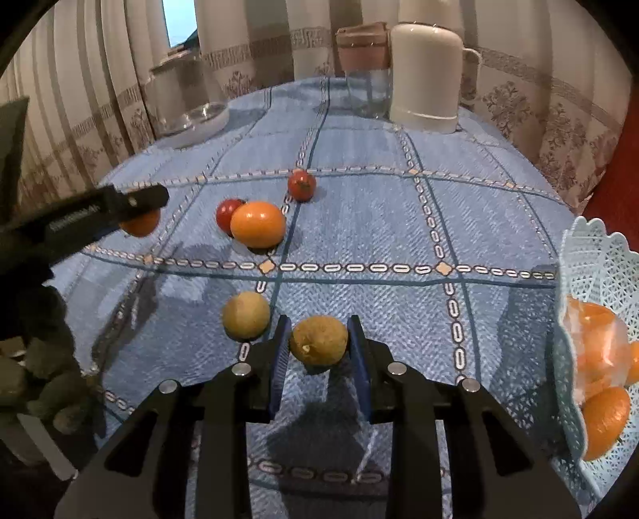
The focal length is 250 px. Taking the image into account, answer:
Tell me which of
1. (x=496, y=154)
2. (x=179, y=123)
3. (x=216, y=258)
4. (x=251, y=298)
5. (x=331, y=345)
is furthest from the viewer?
(x=179, y=123)

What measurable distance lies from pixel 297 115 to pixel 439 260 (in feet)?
1.24

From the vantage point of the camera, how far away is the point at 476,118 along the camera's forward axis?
0.38 m

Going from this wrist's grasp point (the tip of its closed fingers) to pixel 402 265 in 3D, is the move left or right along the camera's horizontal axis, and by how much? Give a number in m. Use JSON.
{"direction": "right", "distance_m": 0.058}

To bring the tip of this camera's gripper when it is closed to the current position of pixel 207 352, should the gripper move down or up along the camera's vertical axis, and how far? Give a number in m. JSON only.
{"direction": "down", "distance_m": 0.021}

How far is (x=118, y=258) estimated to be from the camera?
0.20 m

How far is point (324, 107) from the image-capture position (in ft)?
1.36

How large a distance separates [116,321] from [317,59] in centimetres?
55.8

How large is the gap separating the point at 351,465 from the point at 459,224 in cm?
19.1

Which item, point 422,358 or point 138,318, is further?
point 138,318

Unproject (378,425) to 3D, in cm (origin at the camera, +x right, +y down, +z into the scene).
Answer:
(3.0, 8.2, 9.9)

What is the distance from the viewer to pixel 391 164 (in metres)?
0.25

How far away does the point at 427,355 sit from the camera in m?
0.12

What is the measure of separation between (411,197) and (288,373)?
0.18m

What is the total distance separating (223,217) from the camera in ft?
0.62

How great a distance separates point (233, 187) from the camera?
0.25 m

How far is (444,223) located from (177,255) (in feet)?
0.76

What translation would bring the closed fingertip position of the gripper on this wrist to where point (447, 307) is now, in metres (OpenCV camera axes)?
(0.080, -0.008, 0.007)

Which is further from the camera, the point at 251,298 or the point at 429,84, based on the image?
the point at 429,84

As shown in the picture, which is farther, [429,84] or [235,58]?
[235,58]

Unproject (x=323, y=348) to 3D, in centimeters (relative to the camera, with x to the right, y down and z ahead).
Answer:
(0.3, 4.0, 10.6)

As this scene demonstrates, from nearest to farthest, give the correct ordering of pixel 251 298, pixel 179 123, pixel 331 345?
pixel 331 345 < pixel 251 298 < pixel 179 123

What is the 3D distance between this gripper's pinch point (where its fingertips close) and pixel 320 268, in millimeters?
51

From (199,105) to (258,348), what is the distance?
54.8cm

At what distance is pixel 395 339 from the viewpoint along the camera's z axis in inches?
5.12

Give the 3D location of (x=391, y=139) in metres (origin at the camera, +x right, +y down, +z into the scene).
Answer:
(0.100, -0.160, 0.286)

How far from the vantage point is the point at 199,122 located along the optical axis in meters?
0.38
